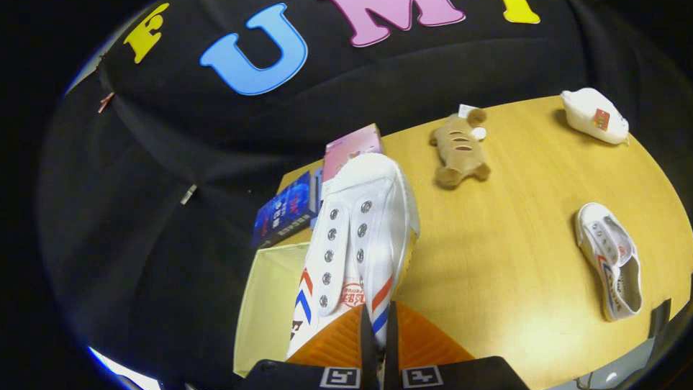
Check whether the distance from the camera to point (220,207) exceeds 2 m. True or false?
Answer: False
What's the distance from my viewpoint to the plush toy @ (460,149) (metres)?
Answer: Roughly 0.454 m from the viewpoint.
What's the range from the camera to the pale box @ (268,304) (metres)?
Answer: Depth: 0.376 m.
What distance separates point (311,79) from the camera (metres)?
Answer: Somewhere near 0.633 m.
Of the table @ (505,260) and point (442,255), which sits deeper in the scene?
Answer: It would be point (442,255).
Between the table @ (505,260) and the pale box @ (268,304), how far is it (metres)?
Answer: Looks like 0.430 m.
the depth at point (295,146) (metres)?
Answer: Depth: 0.856 m.
